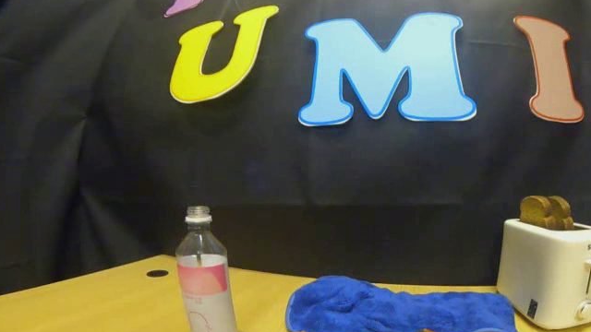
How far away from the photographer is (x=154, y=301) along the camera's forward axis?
0.457 m

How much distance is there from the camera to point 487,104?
18.77 inches

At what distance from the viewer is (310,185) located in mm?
595

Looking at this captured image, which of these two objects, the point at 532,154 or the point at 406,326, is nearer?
the point at 406,326

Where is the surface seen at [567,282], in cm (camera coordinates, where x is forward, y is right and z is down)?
(21.6, 32.9, 15.2)

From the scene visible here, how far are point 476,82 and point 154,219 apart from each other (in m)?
0.887

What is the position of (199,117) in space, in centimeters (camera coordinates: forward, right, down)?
(72.6, -25.2, -14.6)

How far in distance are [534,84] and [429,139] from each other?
0.924 ft

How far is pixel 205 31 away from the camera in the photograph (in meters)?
0.772

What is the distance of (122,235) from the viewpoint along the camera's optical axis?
76.9 centimetres

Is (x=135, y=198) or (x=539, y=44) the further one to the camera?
(x=135, y=198)

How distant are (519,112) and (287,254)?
0.592 metres

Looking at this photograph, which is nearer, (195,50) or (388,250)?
(388,250)

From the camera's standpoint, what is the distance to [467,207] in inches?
18.60

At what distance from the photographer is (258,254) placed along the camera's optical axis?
0.636 m

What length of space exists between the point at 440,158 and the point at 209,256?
0.438 m

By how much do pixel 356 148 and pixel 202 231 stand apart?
14.17 inches

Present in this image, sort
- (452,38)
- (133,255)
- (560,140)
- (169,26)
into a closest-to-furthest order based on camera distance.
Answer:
(560,140) < (452,38) < (133,255) < (169,26)

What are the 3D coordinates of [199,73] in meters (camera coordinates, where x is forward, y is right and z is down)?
(0.734, -0.270, -0.288)

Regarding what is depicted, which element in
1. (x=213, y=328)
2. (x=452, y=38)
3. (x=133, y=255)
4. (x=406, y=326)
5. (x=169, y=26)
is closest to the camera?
(x=213, y=328)

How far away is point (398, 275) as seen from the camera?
1.678 feet

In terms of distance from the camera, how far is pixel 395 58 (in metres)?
0.557

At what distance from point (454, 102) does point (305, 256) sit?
470 mm
